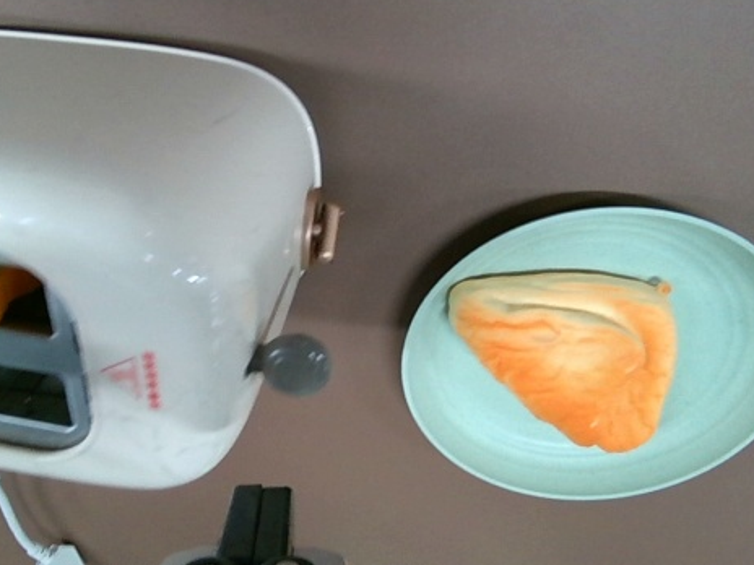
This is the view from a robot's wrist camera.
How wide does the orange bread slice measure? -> around 0.098 m
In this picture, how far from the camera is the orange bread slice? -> around 0.306 m
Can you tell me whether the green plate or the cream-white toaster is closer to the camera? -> the cream-white toaster
